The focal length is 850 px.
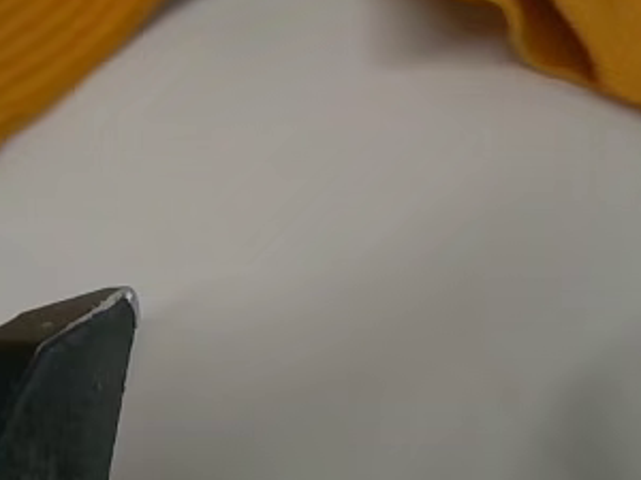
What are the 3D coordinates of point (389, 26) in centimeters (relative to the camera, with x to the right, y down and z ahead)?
(1.4, -4.2, 16.5)

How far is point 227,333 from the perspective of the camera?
124 mm

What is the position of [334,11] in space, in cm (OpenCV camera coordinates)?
(0.3, -4.5, 16.5)

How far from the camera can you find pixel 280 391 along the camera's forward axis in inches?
4.74

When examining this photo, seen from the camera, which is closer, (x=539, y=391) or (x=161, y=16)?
(x=539, y=391)

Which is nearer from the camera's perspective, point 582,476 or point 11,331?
point 11,331

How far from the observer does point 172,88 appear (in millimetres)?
149

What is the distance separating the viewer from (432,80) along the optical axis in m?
0.159

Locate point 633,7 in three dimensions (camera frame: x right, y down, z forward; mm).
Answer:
(63, -47, 167)

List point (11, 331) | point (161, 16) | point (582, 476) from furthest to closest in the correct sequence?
point (161, 16)
point (582, 476)
point (11, 331)

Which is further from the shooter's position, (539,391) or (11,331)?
(539,391)

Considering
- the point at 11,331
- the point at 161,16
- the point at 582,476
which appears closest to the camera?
the point at 11,331

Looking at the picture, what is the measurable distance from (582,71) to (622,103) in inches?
0.40

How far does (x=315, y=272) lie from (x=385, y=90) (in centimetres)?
4.2

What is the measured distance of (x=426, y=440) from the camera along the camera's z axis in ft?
0.394

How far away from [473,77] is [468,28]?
0.56 inches

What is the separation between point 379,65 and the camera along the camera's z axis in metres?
0.159

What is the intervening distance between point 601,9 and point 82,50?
9.9 cm

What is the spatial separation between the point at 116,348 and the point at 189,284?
3.5 cm

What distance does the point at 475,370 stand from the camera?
0.127 meters

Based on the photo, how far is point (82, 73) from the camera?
147 millimetres

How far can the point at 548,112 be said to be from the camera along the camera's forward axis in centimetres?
15.8
